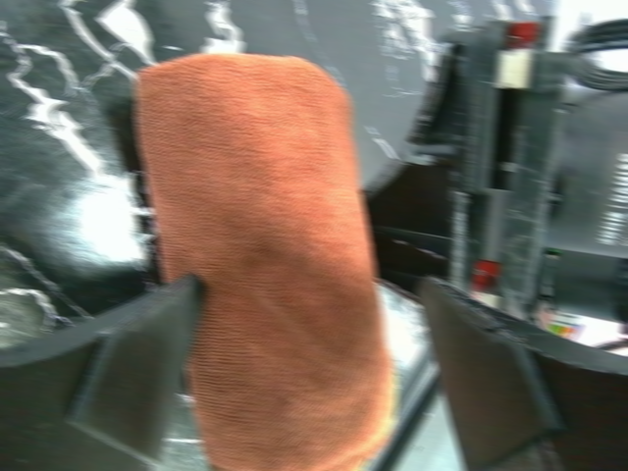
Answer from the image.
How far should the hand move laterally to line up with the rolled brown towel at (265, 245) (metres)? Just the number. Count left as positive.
+0.015
